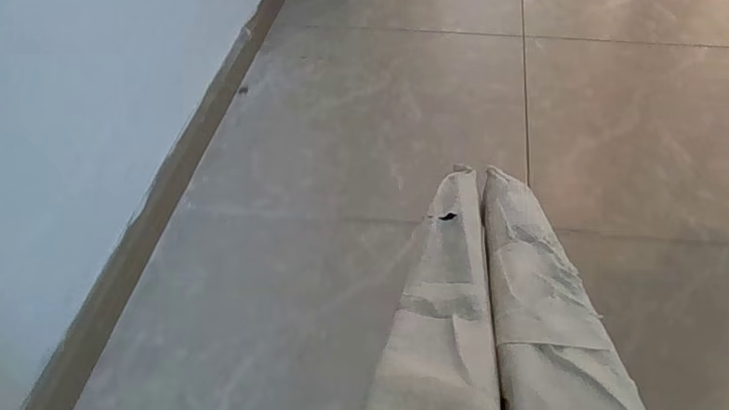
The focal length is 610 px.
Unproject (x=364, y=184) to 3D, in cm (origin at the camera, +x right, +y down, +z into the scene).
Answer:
(0.1, -3.6, 108.0)

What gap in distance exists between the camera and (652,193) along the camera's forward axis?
3.335ft

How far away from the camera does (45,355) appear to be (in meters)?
0.77

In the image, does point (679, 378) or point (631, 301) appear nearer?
point (679, 378)

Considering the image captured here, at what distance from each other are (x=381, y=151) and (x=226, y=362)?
486 millimetres

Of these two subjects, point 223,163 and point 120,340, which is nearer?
point 120,340

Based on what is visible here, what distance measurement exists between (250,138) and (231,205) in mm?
180

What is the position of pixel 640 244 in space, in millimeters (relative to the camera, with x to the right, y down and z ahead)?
(447, 64, 942)

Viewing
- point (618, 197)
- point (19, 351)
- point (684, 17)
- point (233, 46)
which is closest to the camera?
point (19, 351)

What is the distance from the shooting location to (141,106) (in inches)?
37.96

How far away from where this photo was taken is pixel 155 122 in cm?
100.4

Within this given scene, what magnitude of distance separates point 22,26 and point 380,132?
626 millimetres

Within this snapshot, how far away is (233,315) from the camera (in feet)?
2.95

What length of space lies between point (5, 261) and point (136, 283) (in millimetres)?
252

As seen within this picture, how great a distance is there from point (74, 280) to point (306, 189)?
15.62 inches

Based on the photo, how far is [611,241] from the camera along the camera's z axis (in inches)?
37.37

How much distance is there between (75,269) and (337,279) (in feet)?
1.16

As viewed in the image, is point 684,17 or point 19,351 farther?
point 684,17

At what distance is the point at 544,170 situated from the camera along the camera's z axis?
107.6 cm

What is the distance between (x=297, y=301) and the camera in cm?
90.8

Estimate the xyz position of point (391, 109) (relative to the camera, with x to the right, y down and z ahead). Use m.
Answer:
(0.055, -0.193, 1.232)

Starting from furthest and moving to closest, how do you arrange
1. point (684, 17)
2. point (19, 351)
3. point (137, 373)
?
point (684, 17) → point (137, 373) → point (19, 351)

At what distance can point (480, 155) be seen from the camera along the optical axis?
3.621 ft
